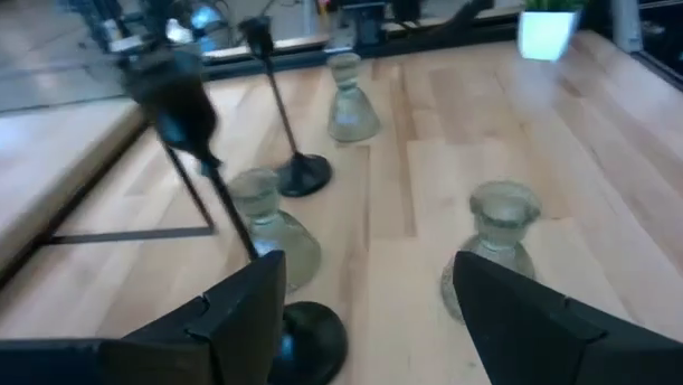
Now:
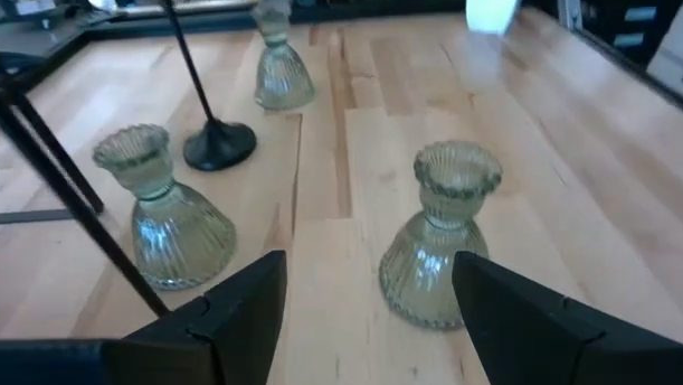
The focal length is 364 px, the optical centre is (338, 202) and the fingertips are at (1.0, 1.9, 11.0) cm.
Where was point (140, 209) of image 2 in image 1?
[253, 231]
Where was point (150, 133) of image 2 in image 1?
[263, 175]
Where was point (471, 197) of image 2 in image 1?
[514, 227]
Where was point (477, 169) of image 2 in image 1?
[521, 204]
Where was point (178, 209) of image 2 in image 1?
[281, 231]
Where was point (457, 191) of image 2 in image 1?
[504, 222]
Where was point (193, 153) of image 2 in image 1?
[281, 182]
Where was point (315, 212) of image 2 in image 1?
[385, 232]
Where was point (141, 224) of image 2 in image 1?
[255, 242]
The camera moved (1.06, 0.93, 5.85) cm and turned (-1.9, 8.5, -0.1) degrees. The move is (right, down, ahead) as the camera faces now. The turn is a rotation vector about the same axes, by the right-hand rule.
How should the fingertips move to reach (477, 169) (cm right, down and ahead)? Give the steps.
Same point in image 1: (521, 204)
Lens distortion: small
Without the rotation = (521, 204) rotated by (1.9, -8.5, 0.1) degrees = (458, 192)
Parallax in y = 192 - 169 = 23 px
Pixels from centre = 192 - 202 = -10 px
Depth = (focal length · move down - pixels from centre · move ahead) / parallax = (364 · 0.93 - (-10) · 5.85) / 23 = (338.52 - (-58.5)) / 23 = 397.02 / 23 = 17.3 cm
Right of the camera = (x - centre x) · depth / focal length = (477 - 338) · 17.3 / 364 = 6.6 cm
Down from the camera = (y - centre y) · depth / focal length = (169 - 202) · 17.3 / 364 = -1.6 cm
Offset = (right, down, depth) - fingertips = (6.6, -1.6, 17.3) - (1.0, 1.9, 11.0) = (5.6, -3.5, 6.3) cm
Between the fingers? no
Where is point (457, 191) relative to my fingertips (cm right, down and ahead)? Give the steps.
Same point in image 1: (504, 222)
Lens distortion: small
Without the rotation = (504, 222) rotated by (1.9, -8.5, 0.1) degrees = (442, 209)
Parallax in y = 209 - 191 = 18 px
Pixels from centre = 209 - 202 = 7 px
Depth = (focal length · move down - pixels from centre · move ahead) / parallax = (364 · 0.93 - 7 · 5.85) / 18 = (338.52 - 40.95) / 18 = 297.57 / 18 = 16.5 cm
Right of the camera = (x - centre x) · depth / focal length = (457 - 338) · 16.5 / 364 = 5.4 cm
Down from the camera = (y - centre y) · depth / focal length = (191 - 202) · 16.5 / 364 = -0.5 cm
Offset = (right, down, depth) - fingertips = (5.4, -0.5, 16.5) - (1.0, 1.9, 11.0) = (4.4, -2.4, 5.5) cm
Between the fingers? no
